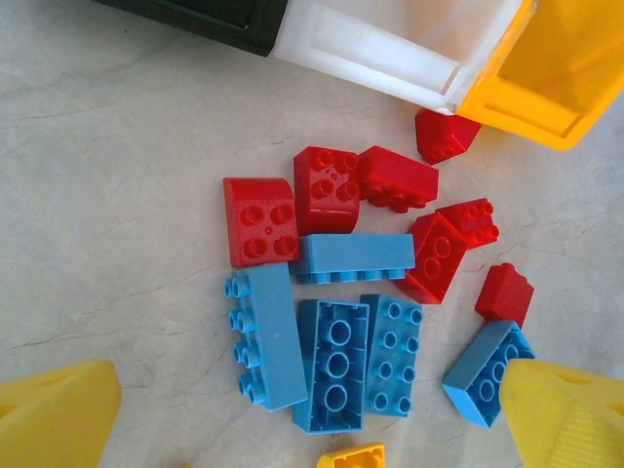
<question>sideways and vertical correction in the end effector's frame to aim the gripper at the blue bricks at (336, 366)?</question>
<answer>1.5 centimeters right, then 7.5 centimeters down.</answer>
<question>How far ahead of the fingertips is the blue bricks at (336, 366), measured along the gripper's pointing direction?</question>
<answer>Approximately 8.0 centimeters.</answer>
